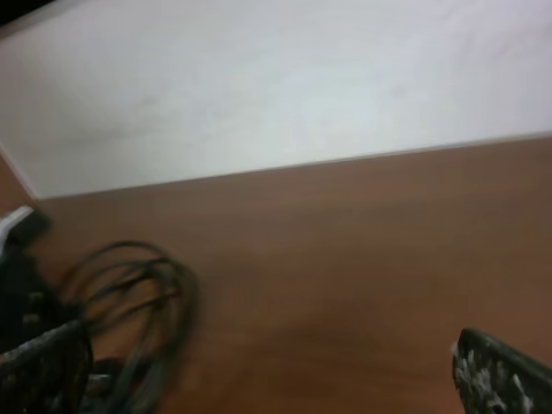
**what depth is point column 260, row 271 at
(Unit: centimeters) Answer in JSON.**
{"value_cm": 42.8}

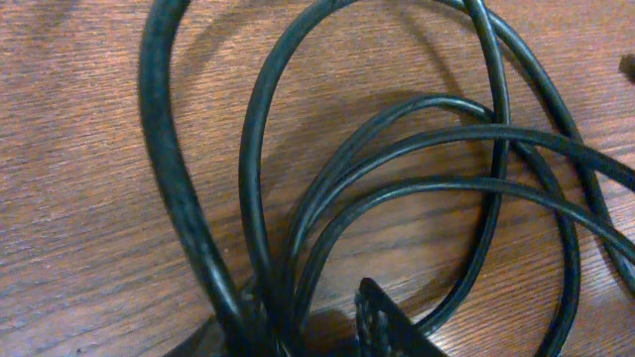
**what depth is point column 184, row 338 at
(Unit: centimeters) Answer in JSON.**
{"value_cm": 10.0}

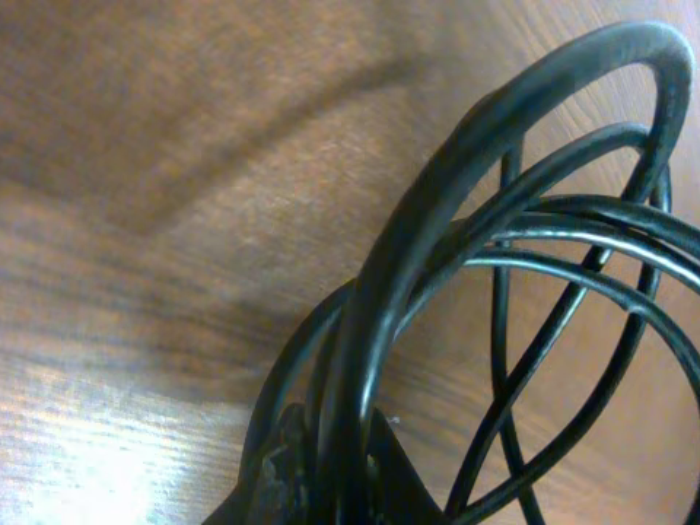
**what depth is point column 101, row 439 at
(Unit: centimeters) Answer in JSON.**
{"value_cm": 12.0}

